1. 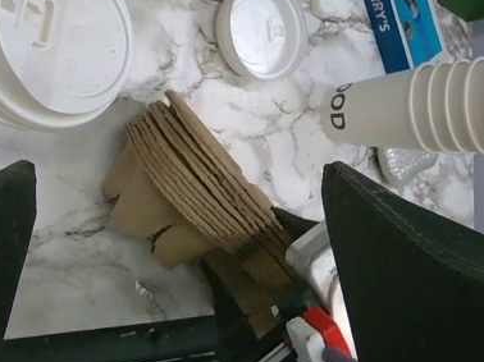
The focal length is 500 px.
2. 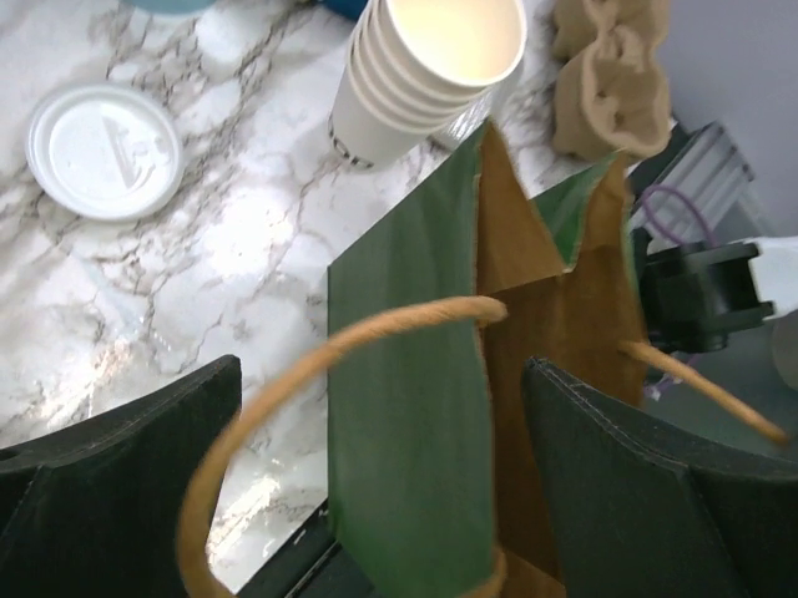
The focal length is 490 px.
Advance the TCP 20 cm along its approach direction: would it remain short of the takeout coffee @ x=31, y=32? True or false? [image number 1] false
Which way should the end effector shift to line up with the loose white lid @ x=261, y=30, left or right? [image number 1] right
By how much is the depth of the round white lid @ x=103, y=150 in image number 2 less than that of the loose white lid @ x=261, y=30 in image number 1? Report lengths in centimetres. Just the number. 12.7
